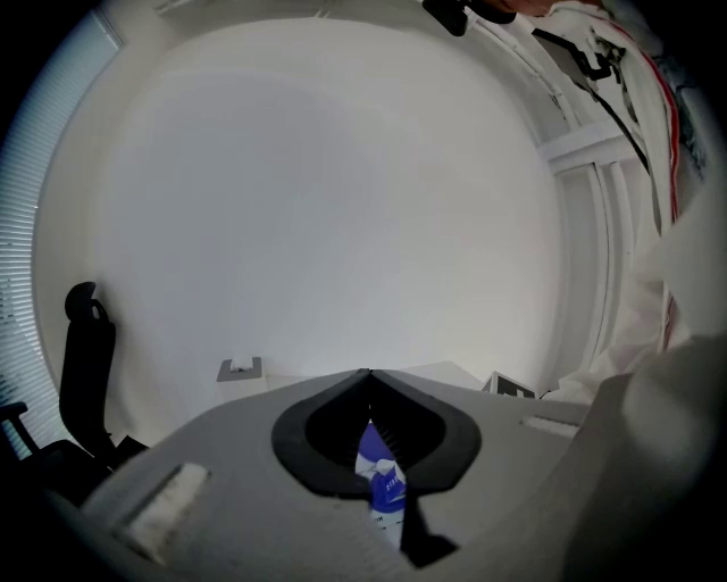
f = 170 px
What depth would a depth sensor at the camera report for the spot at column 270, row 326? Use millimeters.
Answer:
449mm
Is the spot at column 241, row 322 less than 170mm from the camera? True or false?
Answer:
False
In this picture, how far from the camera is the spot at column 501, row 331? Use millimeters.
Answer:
655mm
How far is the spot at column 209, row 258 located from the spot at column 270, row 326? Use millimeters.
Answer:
266mm
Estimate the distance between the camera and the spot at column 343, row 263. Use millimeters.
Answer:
474mm
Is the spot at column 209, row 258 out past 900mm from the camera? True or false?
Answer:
False
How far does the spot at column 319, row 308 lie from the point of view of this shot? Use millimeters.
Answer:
475mm
